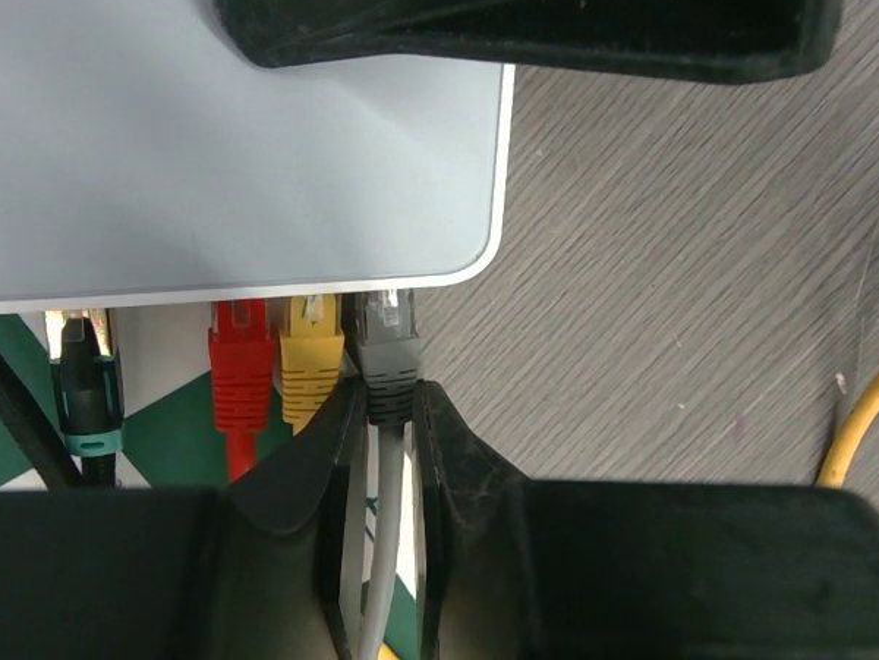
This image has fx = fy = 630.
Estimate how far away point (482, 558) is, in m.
0.044
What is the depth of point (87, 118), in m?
0.098
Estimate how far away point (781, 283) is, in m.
0.171
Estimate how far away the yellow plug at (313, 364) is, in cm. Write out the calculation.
Physical size ~ 1.2 cm
Edge pixels: (282, 364), (340, 364)
Size in pixels = 340 - 282 = 58 px
Distance from the camera = focal length * physical size / size in pixels = 630 * 1.2 / 58 = 13.0 cm
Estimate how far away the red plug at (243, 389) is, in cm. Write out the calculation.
Physical size ~ 1.2 cm
Edge pixels: (213, 392), (272, 387)
Size in pixels = sqrt((272 - 213)**2 + (392 - 387)**2) = 59 px
Distance from the camera = focal length * physical size / size in pixels = 630 * 1.2 / 59 = 12.8 cm
